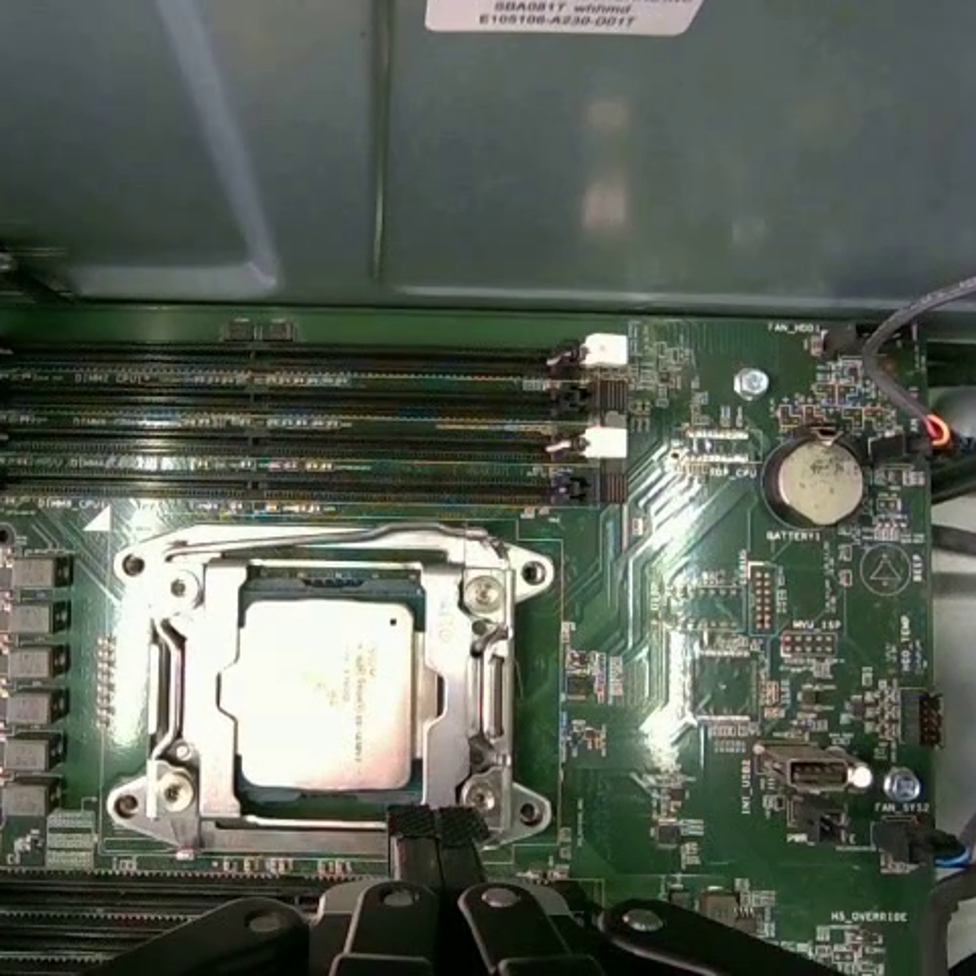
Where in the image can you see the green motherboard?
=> 700,613
